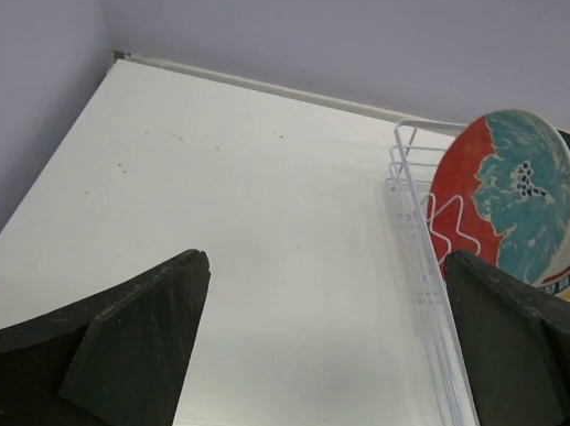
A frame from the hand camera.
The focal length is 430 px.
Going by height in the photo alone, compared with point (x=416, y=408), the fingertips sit higher.
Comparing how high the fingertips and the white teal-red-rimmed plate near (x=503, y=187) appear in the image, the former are lower.
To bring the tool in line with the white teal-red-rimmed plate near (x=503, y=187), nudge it right.
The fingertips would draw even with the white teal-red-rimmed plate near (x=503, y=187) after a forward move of 228 mm.
